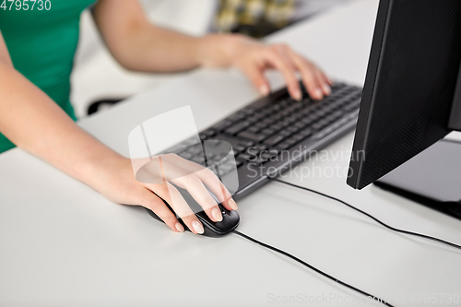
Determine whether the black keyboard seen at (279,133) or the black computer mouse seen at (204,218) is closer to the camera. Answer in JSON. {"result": "black computer mouse"}
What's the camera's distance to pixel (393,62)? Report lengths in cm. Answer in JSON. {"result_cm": 67.1}
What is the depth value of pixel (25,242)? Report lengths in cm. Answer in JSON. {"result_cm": 75.9}
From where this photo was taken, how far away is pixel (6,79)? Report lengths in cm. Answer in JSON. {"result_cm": 89.7}
